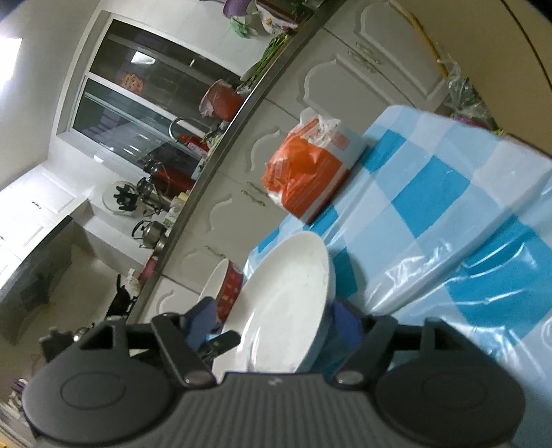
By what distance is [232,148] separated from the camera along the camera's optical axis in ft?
3.257

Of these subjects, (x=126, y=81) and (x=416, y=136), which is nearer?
(x=416, y=136)

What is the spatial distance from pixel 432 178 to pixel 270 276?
180 millimetres

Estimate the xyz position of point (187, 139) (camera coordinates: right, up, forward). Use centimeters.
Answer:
(-55.4, 64.5, 144.8)

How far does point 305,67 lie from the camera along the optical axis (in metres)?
0.800

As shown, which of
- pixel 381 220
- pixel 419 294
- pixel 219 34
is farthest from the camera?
pixel 219 34

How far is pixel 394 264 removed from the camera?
0.146 meters

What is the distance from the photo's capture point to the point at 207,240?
49.19 inches

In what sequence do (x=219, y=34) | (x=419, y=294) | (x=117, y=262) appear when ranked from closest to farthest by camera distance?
(x=419, y=294) → (x=219, y=34) → (x=117, y=262)

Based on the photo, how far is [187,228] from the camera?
4.003ft

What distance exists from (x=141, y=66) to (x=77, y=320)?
5.629 feet

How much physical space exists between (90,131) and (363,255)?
217.0 cm

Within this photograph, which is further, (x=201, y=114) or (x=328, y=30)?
(x=201, y=114)

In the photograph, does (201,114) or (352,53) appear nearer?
(352,53)

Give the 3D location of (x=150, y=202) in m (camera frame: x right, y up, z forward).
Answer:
(-0.789, 0.256, 1.466)

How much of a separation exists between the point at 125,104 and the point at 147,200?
0.751 metres

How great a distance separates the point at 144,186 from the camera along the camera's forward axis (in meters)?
1.464

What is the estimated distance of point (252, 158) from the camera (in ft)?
3.332

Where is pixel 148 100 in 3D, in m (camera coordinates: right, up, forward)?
(-0.854, 0.953, 1.382)

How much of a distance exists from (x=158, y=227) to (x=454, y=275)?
1.677 m

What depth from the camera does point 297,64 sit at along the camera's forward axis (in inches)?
31.36

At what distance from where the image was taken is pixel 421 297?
11.5 centimetres

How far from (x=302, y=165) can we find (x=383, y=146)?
3.48 inches
